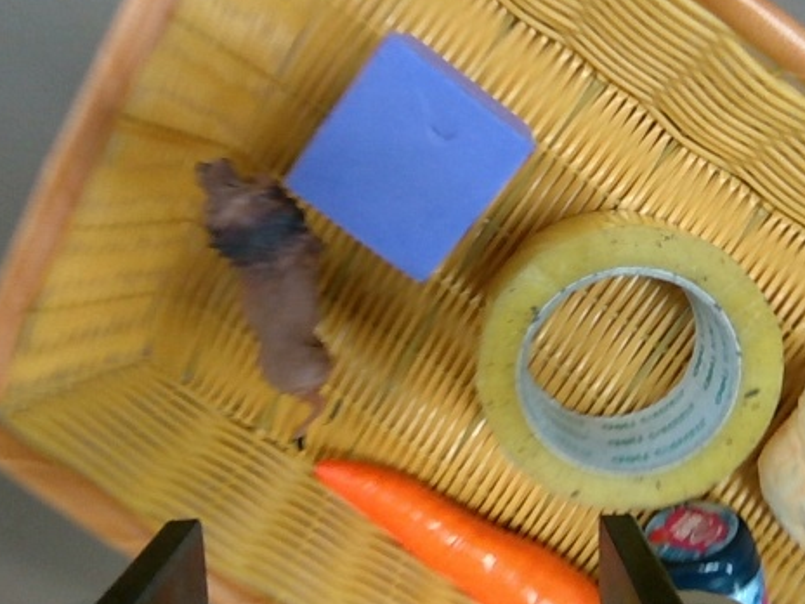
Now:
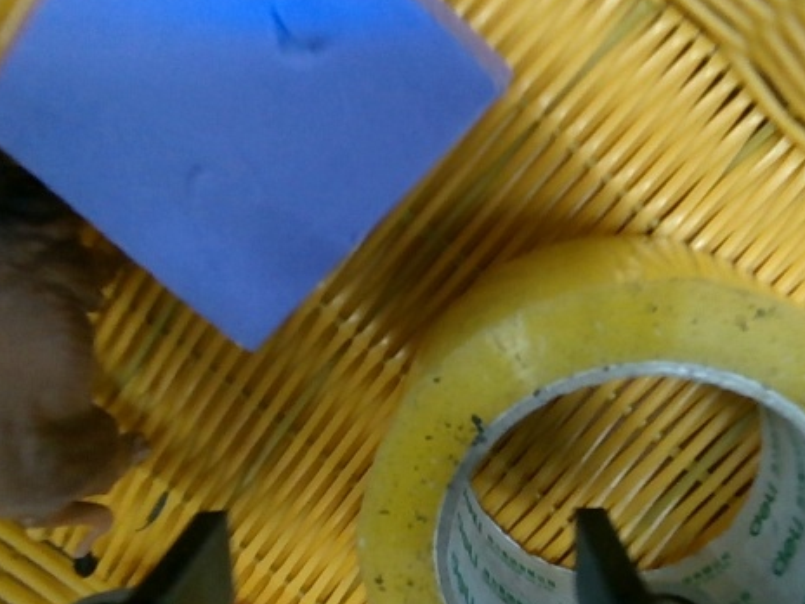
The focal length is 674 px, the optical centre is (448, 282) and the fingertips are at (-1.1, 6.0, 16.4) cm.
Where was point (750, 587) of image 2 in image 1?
[693, 400]
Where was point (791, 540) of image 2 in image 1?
[711, 368]
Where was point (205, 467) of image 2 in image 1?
[364, 379]
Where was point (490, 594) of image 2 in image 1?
[548, 419]
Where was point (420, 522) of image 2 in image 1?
[509, 367]
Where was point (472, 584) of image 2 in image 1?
[537, 415]
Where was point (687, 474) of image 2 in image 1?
[655, 350]
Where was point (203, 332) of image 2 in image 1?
[358, 297]
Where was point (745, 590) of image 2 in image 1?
[691, 403]
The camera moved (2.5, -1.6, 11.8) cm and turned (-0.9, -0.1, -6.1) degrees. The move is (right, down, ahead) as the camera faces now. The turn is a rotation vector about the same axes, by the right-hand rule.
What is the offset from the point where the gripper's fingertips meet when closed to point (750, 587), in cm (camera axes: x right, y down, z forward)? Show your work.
Same point in image 1: (693, 400)
Lens distortion: small
Corrected for the turn = (693, 400) rotated by (0.9, 0.1, 6.1) degrees = (680, 415)
Shift in y = 415 − 587 = -172 px
Pixels from centre = 415 − 282 = 133 px
Depth = (focal length × move down − pixels from centre × move ahead) ÷ shift = (674 × (-1.6) − 133 × 11.8) ÷ (-172) = (-1078.4 − 1569.4) ÷ (-172) = -2647.8 ÷ (-172) = 15.4 cm
Right of the camera ≈ 7.0 cm
Down from the camera ≈ 7.1 cm
Offset = (right, down, depth) − fingertips = (7.0, 7.1, 15.4) − (-1.1, 6.0, 16.4) = (8.1, 1.1, -1.0) cm
Between the fingers? no
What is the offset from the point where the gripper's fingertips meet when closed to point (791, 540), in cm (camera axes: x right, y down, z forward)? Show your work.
Same point in image 1: (711, 368)
Lens distortion: small
Corrected for the turn = (711, 368) rotated by (0.9, 0.1, 6.1) degrees = (702, 385)
Shift in y = 385 − 540 = -155 px
Pixels from centre = 385 − 282 = 103 px
Depth = (focal length × move down − pixels from centre × move ahead) ÷ shift = (674 × (-1.6) − 103 × 11.8) ÷ (-155) = (-1078.4 − 1215.4) ÷ (-155) = -2293.8 ÷ (-155) = 14.8 cm
Right of the camera = (x − centre x) × depth ÷ focal length = (791 − 448) × 14.8 ÷ 674 = 7.5 cm
Down from the camera = (y − centre y) × depth ÷ focal length = (540 − 282) × 14.8 ÷ 674 = 5.7 cm
Offset = (right, down, depth) − fingertips = (7.5, 5.7, 14.8) − (-1.1, 6.0, 16.4) = (8.6, -0.3, -1.6) cm
Between the fingers? no
